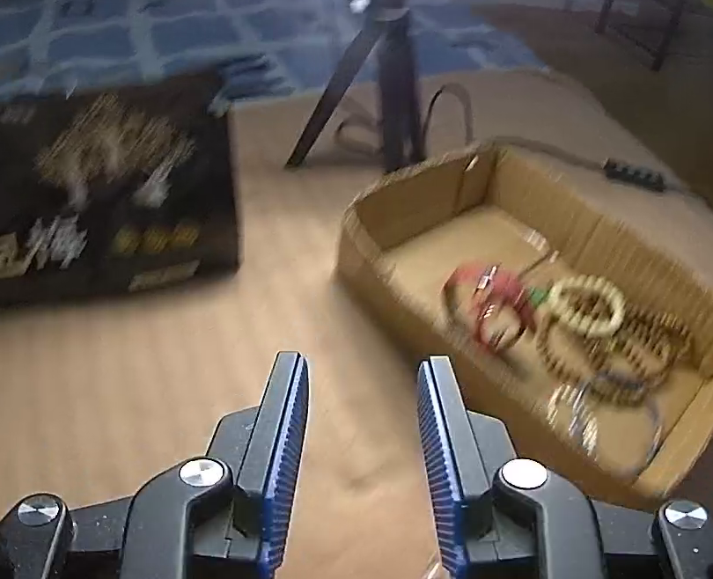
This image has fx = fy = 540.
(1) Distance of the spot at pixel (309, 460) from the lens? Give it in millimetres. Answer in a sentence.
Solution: The z-distance from the camera to the spot at pixel (309, 460) is 289 mm.
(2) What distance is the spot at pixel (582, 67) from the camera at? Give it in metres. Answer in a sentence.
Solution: Along the camera's viewing axis, the spot at pixel (582, 67) is 1.494 m out.
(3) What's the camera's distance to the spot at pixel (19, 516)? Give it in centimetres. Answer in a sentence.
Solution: The estimated depth of the spot at pixel (19, 516) from the camera is 6.5 cm.
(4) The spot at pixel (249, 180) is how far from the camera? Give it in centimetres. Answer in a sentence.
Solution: The spot at pixel (249, 180) sits 44.1 cm from the camera.
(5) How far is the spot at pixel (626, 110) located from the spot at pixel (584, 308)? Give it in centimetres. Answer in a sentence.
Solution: The spot at pixel (584, 308) lies at a distance from the spot at pixel (626, 110) of about 124.8 cm.
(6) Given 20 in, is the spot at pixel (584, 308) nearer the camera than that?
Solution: Yes
